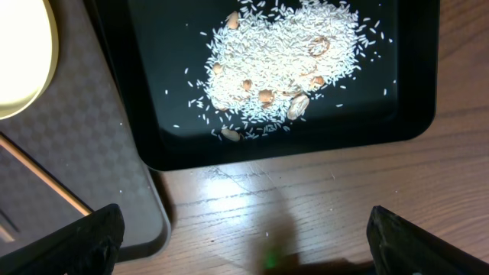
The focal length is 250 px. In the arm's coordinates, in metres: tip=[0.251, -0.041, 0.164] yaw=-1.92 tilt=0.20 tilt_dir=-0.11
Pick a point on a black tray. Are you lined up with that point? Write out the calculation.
Black tray: at (153, 46)
Spot straight below the gripper: (250, 130)
Offset right in the picture ≈ -0.098 m
Offset up in the picture ≈ 0.085 m
Picture right, in the arm's axes = (cos(yaw), sin(yaw)) = (cos(-1.92), sin(-1.92)) = (-0.342, -0.940)
Picture up, in the arm's axes = (-sin(yaw), cos(yaw)) = (0.940, -0.342)
Move = offset right · picture right + offset up · picture up = -0.098 · (-0.342, -0.940) + 0.085 · (0.940, -0.342) = (0.113, 0.063) m
New position = tip + move = (0.251, -0.041) + (0.113, 0.063) = (0.364, 0.022) m
Length of the move = √(0.113² + 0.063²) = 0.129 m
Lined up (within 0.02 m)? 0.129 ≥ 0.02, so no
